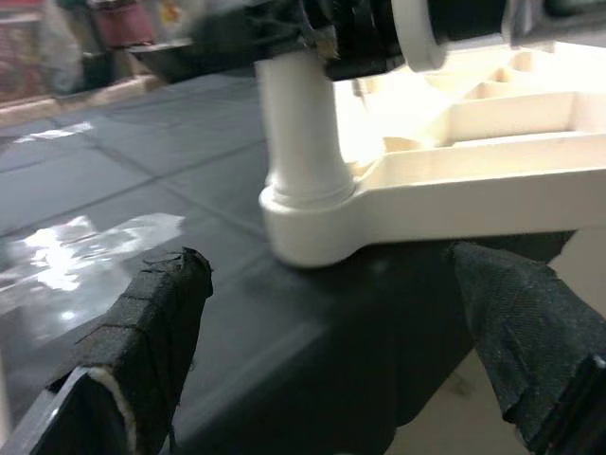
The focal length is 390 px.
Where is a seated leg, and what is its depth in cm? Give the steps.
Pixel: (304, 180)
Opposite edges: (267, 139), (336, 123)
Size in pixels = sqrt((336 - 267)^2 + (139 - 123)^2) = 71 px
Physical size ≈ 3.8 cm
Distance = focal length * physical size / size in pixels = 390 * 3.8 / 71 = 20.9 cm
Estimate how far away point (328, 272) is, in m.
0.224
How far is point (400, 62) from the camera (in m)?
0.152
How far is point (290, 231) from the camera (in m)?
0.218
